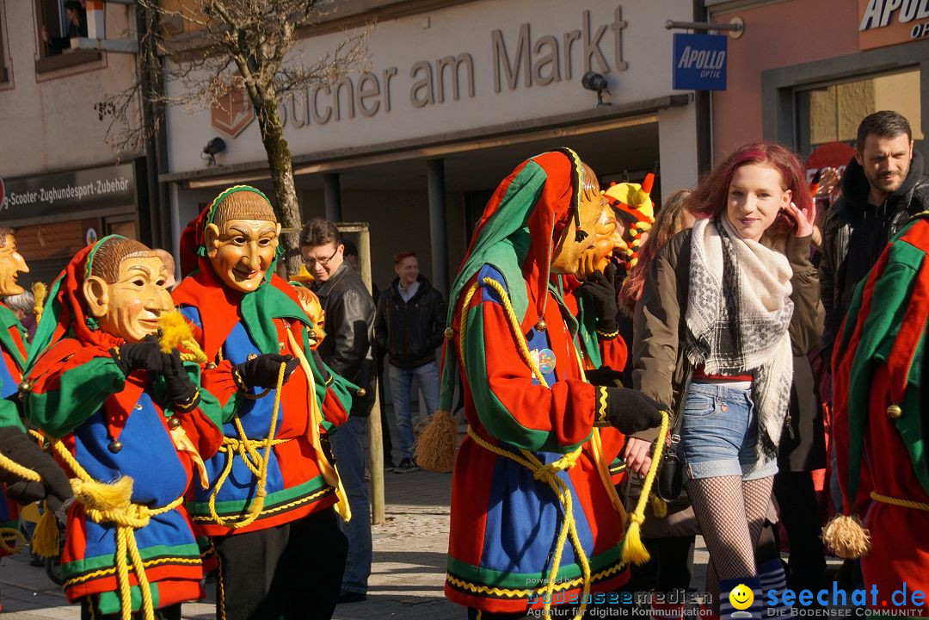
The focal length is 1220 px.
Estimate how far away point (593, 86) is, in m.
10.73
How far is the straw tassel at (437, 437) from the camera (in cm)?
380.3
